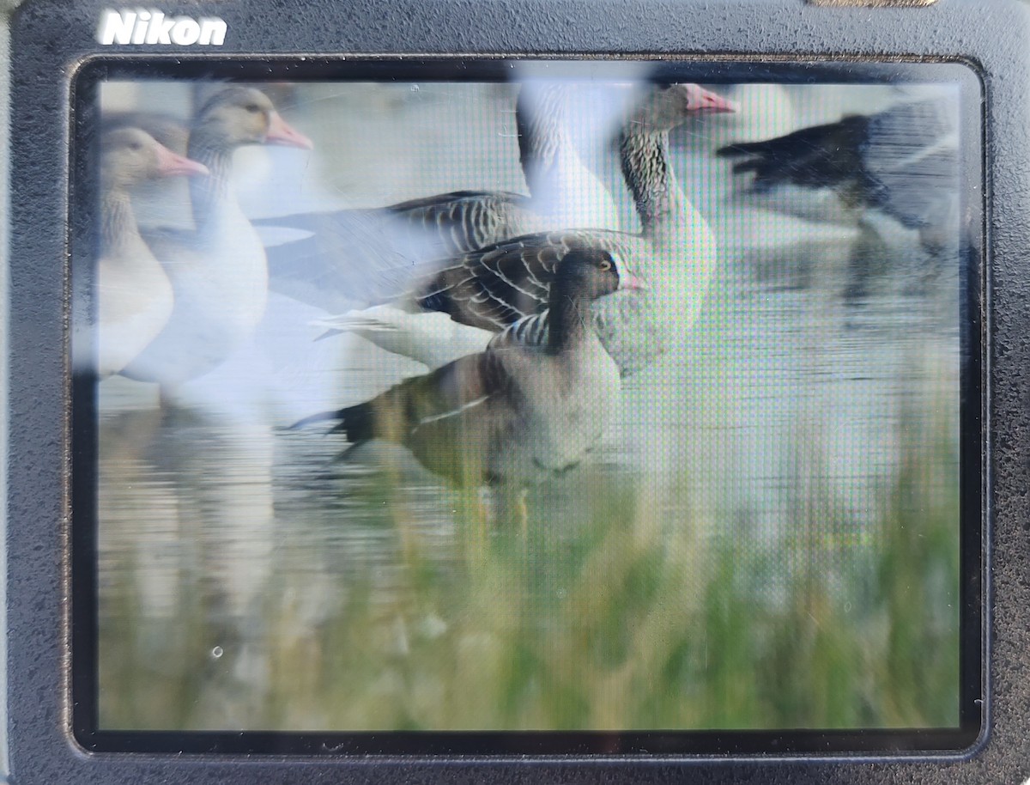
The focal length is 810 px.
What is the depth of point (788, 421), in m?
0.061
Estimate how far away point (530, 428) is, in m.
0.061
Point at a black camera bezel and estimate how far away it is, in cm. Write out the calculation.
Location: (470, 737)
Endpoints: (75, 428), (978, 428)
Span in the image = 978 - 75 = 903 px
Actual span ≈ 6.8 cm
Depth = focal length · actual span / span in the image = 810 · 6.8 / 903 = 6.1 cm
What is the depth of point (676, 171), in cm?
6.1
